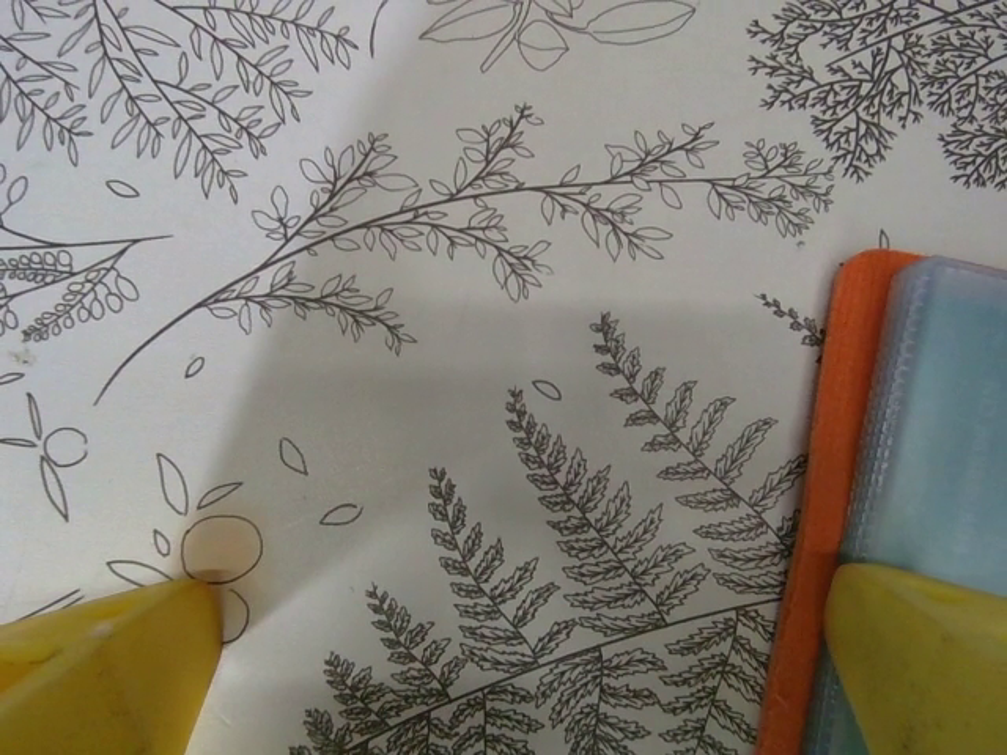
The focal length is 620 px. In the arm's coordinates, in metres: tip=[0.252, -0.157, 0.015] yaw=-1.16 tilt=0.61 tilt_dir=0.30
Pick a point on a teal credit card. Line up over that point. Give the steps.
Teal credit card: at (929, 507)
Where the gripper would land: (518, 597)
Error right in the picture ≈ 0.062 m
Error up in the picture ≈ 0.013 m
Picture right, in the arm's axes = (cos(yaw), sin(yaw)) = (cos(-1.16), sin(-1.16)) = (0.399, -0.917)
Picture up, in the arm's axes = (-sin(yaw), cos(yaw)) = (0.917, 0.399)
Move = error right · picture right + error up · picture up = 0.062 · (0.399, -0.917) + 0.013 · (0.917, 0.399) = (0.037, -0.052) m
Goal = tip + move = (0.252, -0.157) + (0.037, -0.052) = (0.289, -0.209) m
Distance to move = √(0.037² + (-0.052)²) = 0.064 m
Already lined up (within 0.02 m)? 0.064 ≥ 0.02, so no
